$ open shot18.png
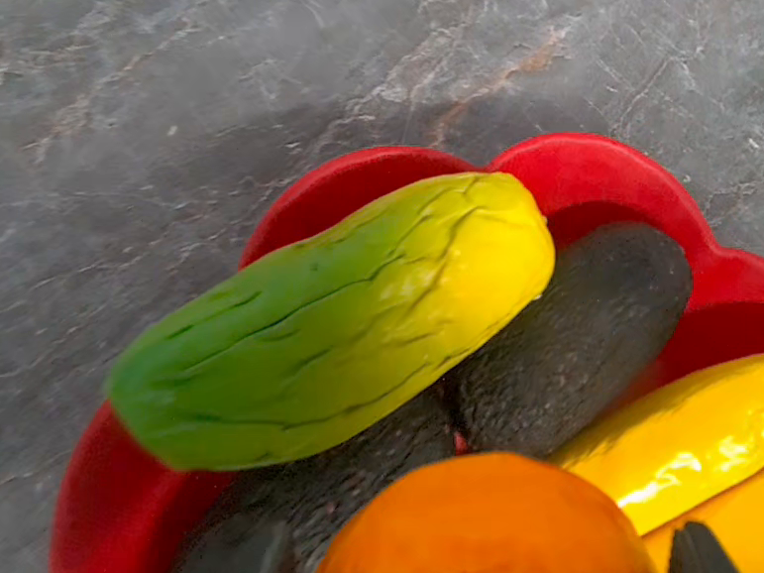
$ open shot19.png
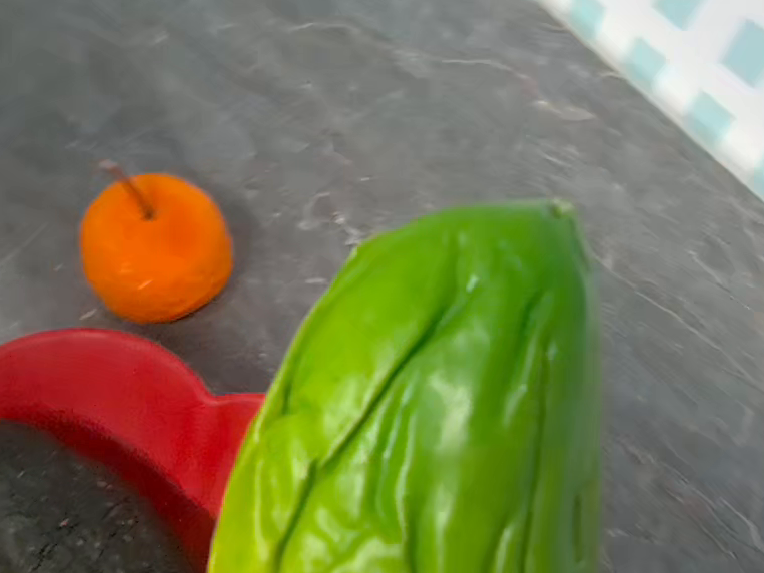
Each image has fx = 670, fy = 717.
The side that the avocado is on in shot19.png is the left.
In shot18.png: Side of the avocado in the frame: right.
